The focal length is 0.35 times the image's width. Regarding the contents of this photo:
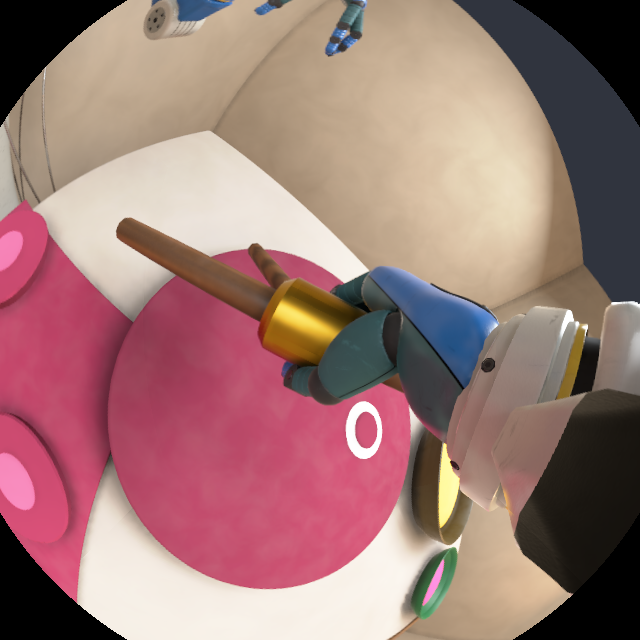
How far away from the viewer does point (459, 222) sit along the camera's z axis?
62.84 inches

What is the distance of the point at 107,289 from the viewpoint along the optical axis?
0.672 ft

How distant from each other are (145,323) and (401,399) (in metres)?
0.532

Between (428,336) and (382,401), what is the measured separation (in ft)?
1.403

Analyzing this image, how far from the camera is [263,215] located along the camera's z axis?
1.536 ft

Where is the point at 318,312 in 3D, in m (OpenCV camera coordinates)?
(-0.001, -0.004, 0.132)

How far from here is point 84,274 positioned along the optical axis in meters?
0.181

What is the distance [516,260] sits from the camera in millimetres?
1604

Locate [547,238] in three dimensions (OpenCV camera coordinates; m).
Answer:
(2.229, -0.799, 1.285)

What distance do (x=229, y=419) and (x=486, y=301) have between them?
274.7 cm

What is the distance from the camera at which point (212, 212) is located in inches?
14.63

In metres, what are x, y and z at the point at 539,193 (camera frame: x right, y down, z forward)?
(1.918, -1.105, 1.057)

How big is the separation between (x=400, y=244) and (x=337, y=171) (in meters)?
0.883

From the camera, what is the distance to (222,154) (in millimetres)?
447

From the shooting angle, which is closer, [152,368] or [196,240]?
[152,368]

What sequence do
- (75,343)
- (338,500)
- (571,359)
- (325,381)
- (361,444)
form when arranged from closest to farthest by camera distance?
1. (571,359)
2. (325,381)
3. (75,343)
4. (338,500)
5. (361,444)

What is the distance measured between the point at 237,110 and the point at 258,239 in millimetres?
1944

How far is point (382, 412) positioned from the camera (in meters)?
0.432

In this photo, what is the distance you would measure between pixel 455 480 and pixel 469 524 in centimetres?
134.5

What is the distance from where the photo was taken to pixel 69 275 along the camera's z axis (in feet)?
0.516

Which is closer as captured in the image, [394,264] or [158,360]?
[158,360]

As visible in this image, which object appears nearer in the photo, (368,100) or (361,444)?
(361,444)

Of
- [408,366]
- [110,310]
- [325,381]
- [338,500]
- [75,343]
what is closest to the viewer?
[408,366]
